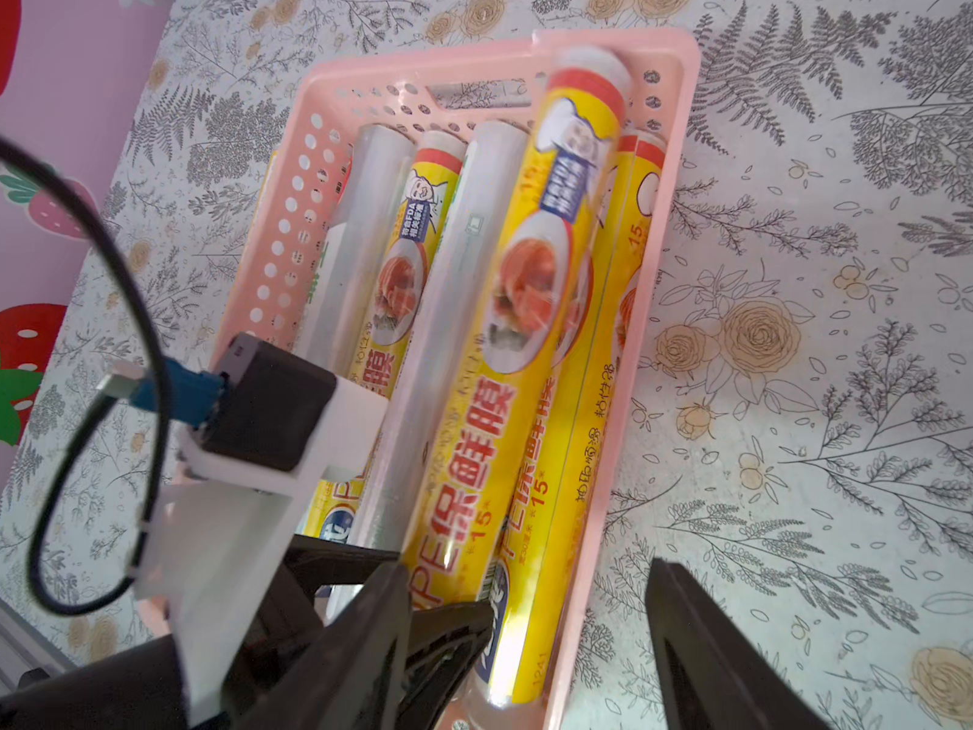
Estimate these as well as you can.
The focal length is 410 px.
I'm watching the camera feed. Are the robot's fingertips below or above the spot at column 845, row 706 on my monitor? above
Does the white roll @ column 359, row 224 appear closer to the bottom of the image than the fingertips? no
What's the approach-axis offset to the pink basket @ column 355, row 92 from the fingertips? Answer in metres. 0.26
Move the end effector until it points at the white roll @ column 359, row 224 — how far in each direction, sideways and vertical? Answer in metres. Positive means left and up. 0.12, 0.04
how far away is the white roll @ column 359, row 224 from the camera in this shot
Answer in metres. 0.29
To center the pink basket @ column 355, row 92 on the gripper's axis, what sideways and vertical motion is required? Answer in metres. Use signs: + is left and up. 0.12, 0.11
